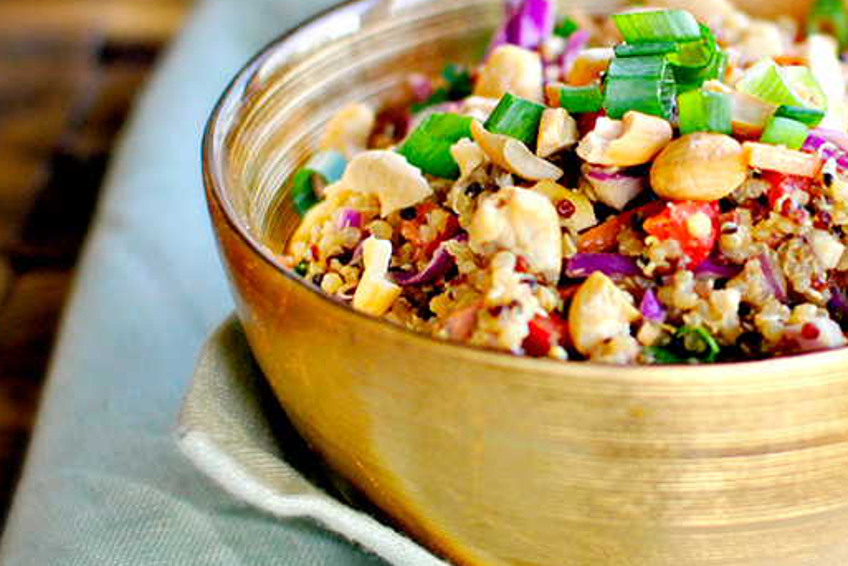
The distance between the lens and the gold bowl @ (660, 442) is 23.0 cm.
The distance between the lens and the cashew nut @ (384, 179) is 26.7 cm.
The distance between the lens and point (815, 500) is 24.0 cm.
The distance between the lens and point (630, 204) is 26.2 cm.
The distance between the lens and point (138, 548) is 27.8 cm.
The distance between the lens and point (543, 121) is 26.3 cm.
